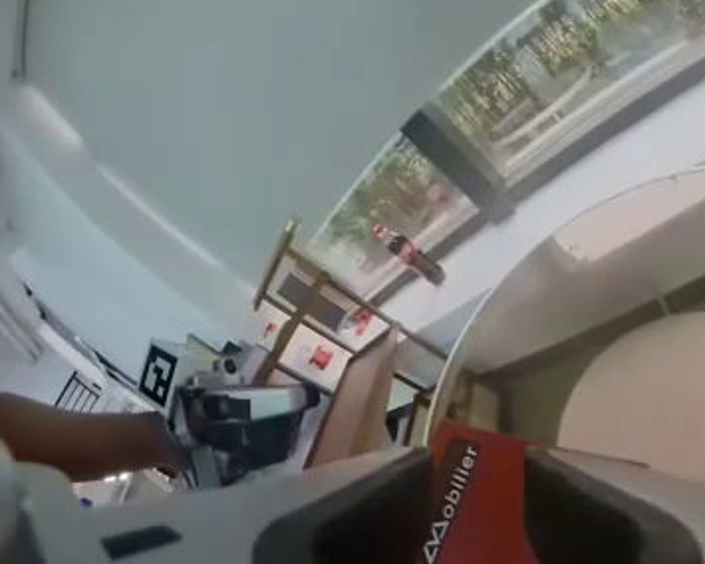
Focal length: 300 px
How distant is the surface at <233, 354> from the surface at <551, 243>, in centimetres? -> 108.8
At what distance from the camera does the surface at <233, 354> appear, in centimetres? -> 112.6
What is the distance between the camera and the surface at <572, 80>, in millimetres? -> 529
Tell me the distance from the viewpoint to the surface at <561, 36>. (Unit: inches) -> 18.8
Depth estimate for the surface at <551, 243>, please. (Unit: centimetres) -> 41.0
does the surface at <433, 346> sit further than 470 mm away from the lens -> yes
